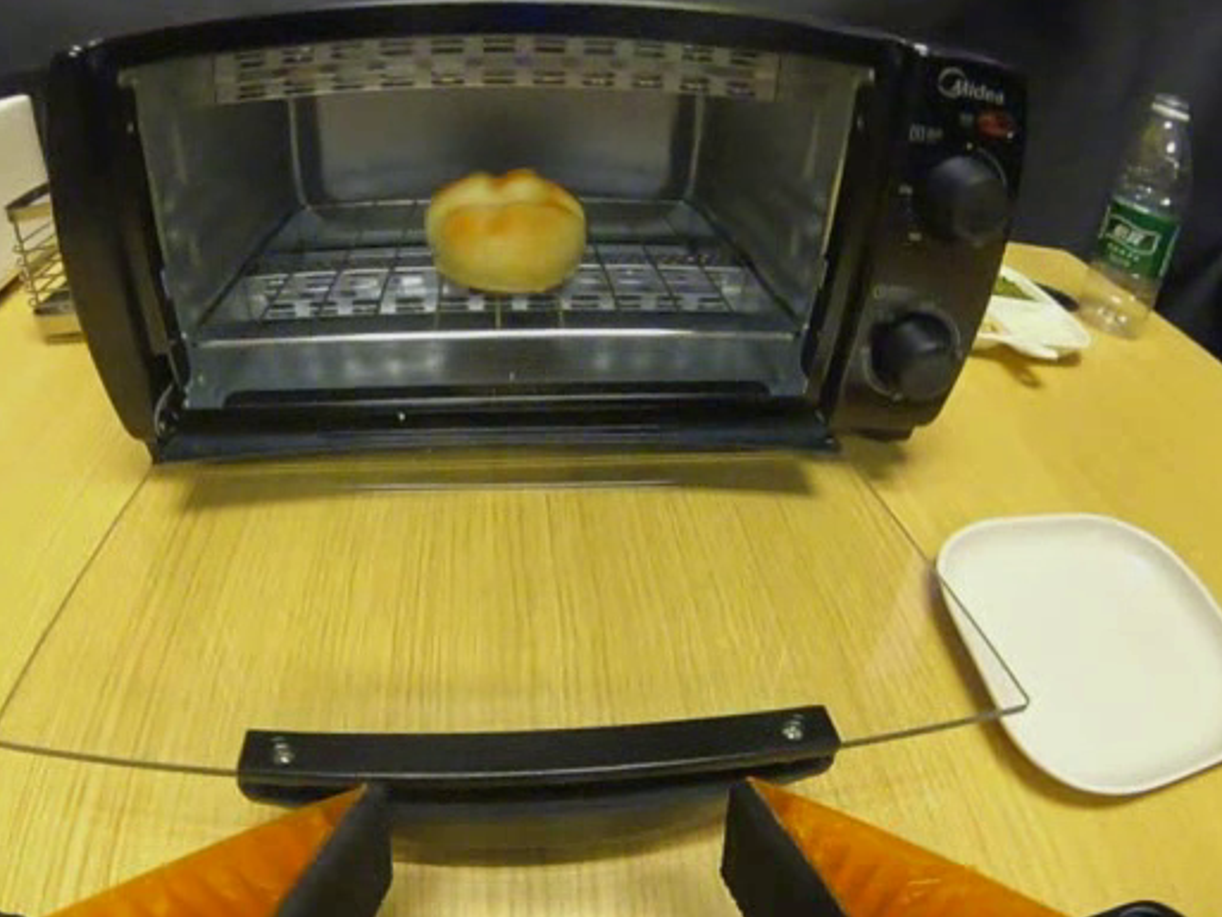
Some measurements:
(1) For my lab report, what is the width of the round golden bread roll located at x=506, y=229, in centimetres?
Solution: 6.7
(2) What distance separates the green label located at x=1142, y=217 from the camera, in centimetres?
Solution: 37.4
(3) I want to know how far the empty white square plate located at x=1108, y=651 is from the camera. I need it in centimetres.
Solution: 21.1
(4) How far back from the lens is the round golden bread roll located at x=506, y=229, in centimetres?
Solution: 28.4
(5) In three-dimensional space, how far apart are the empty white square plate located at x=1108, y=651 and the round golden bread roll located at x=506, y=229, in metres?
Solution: 0.288
